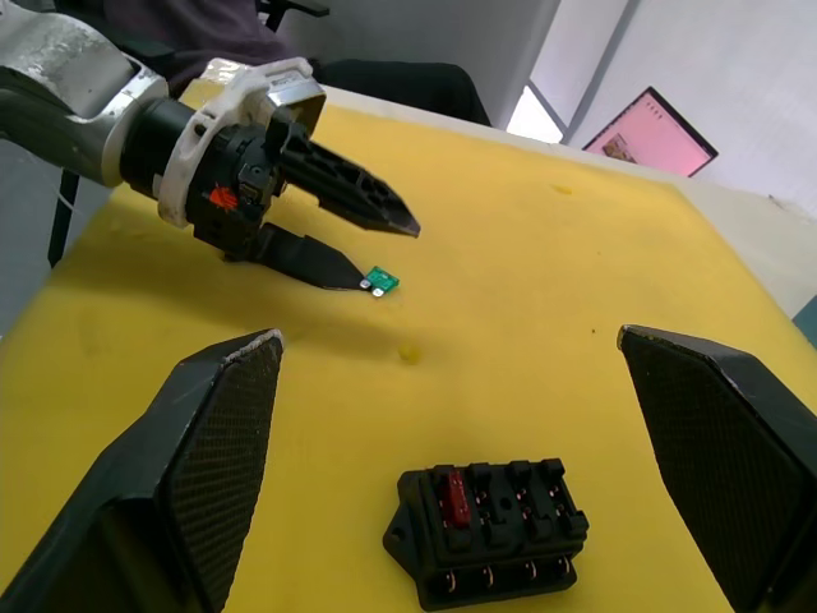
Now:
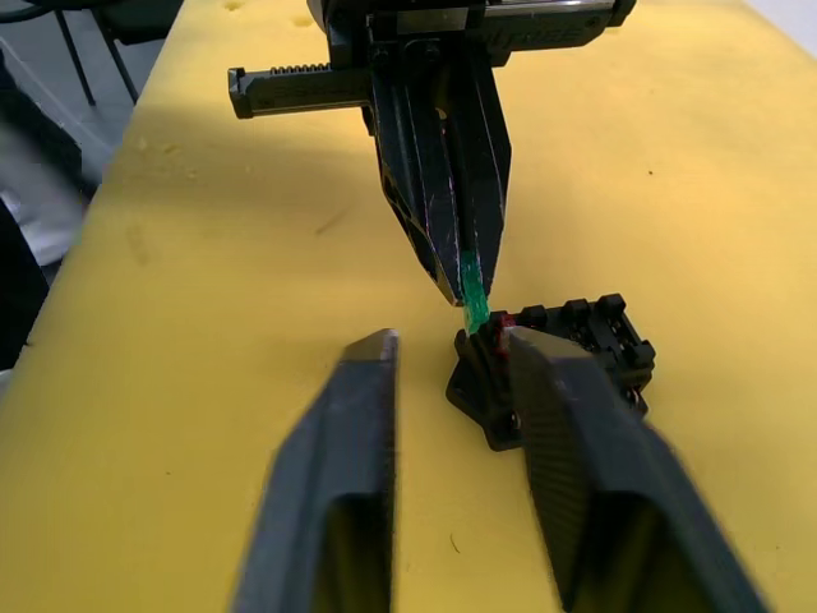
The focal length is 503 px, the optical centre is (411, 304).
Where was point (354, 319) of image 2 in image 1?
[300, 446]
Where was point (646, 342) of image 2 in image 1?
[581, 513]
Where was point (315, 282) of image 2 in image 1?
hidden
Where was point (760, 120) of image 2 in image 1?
[686, 295]
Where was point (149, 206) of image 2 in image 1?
[109, 293]
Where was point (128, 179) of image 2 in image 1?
[92, 260]
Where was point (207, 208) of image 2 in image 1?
[169, 305]
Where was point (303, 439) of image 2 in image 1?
on the gripper
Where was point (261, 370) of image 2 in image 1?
hidden
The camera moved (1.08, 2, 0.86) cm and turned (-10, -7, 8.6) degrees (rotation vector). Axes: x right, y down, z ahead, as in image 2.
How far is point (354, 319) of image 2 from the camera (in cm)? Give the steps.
In image 1: (300, 446)
Lens distortion: small
Corrected for the turn = (300, 446) rotated by (10, 7, -8.6) degrees = (380, 363)
Disparity in y = 363 - 319 = 44 px
Pixels from centre = 363 - 304 = 59 px
Depth = (focal length * move down - pixels from centre * move ahead) / disparity = (503 * 2 - 59 * 0.86) / 44 = (1006 - 50.74) / 44 = 955.26 / 44 = 21.7 cm
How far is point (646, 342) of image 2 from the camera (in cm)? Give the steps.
In image 1: (581, 513)
Lens distortion: small
Corrected for the turn = (581, 513) rotated by (10, 7, -8.6) degrees = (665, 393)
Disparity in y = 393 - 342 = 51 px
Pixels from centre = 393 - 304 = 89 px
Depth = (focal length * move down - pixels from centre * move ahead) / disparity = (503 * 2 - 89 * 0.86) / 51 = (1006 - 76.54) / 51 = 929.46 / 51 = 18.2 cm
